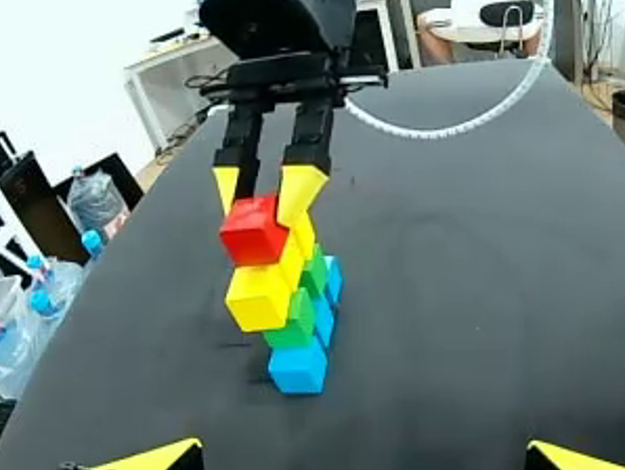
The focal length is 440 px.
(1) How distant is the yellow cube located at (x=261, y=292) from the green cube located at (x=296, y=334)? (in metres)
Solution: around 0.044 m
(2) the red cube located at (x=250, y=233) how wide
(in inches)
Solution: around 1.6 in
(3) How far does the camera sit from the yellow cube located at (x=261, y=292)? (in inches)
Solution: around 10.3 in
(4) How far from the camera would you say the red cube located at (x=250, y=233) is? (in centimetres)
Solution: around 25.3 cm
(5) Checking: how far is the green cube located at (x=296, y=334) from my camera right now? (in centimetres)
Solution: around 29.2 cm
